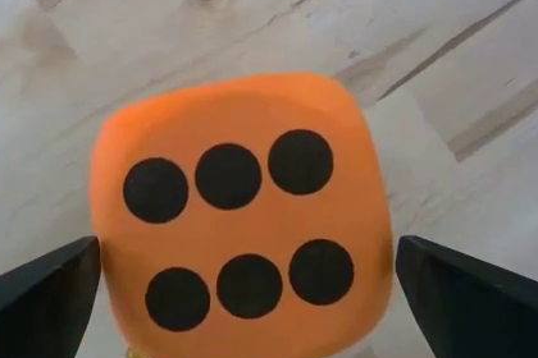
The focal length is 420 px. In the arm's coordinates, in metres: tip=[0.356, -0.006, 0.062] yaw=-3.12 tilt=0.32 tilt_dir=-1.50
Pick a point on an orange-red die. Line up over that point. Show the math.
Orange-red die: pixel (240, 212)
Spot straight below the gripper: (252, 251)
Error right in the picture ≈ -0.004 m
Error up in the picture ≈ 0.010 m
Picture right, in the arm's axes = (cos(yaw), sin(yaw)) = (cos(-3.12), sin(-3.12)) = (-1.000, -0.022)
Picture up, in the arm's axes = (-sin(yaw), cos(yaw)) = (0.022, -1.000)
Move = error right * picture right + error up * picture up = -0.004 * (-1.000, -0.022) + 0.010 * (0.022, -1.000) = (0.004, -0.010) m
Target = tip + move = (0.356, -0.006) + (0.004, -0.010) = (0.360, -0.016) m
Distance to move = sqrt(0.004^2 + (-0.010)^2) = 0.011 m
Lined up before the move (within 0.02 m)? 0.011 < 0.02, so yes
